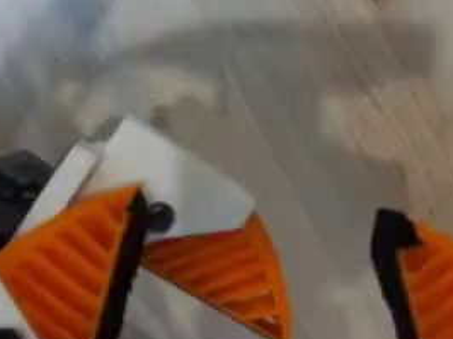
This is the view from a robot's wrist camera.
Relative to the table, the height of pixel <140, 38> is 0 cm.
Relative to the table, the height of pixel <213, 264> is 16 cm.
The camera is 37 cm above the table.
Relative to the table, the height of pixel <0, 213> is 18 cm.
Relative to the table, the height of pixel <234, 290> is 16 cm.
